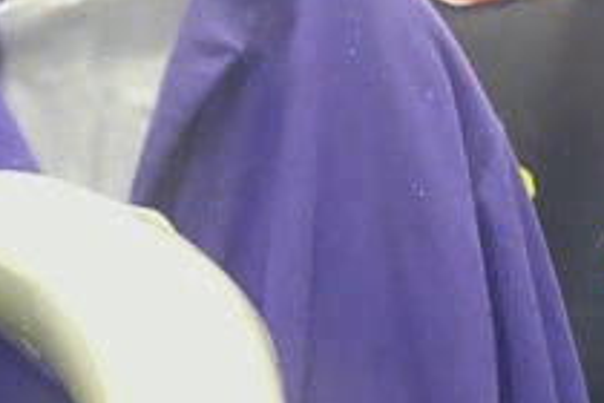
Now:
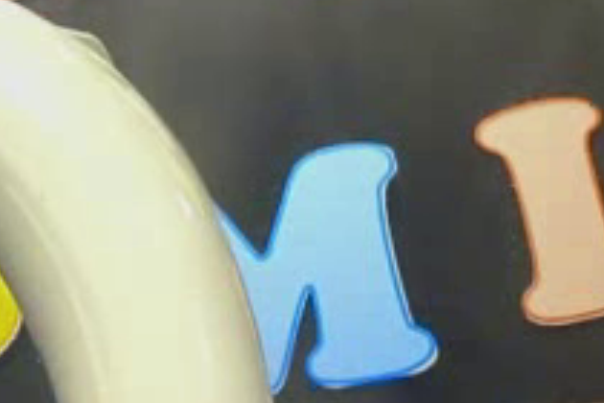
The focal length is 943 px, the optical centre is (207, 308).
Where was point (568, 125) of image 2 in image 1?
out of view
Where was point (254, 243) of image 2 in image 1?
out of view
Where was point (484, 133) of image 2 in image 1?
out of view
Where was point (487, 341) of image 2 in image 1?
out of view
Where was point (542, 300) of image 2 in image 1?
out of view
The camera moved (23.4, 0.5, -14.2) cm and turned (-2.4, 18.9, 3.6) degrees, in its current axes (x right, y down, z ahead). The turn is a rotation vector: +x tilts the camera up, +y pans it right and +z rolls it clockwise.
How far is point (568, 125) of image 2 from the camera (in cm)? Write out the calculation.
Same point in image 1: out of view, so can't triangulate
Depth: about 102.3 cm
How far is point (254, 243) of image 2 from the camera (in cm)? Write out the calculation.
Same point in image 1: out of view, so can't triangulate
Depth: about 104.1 cm
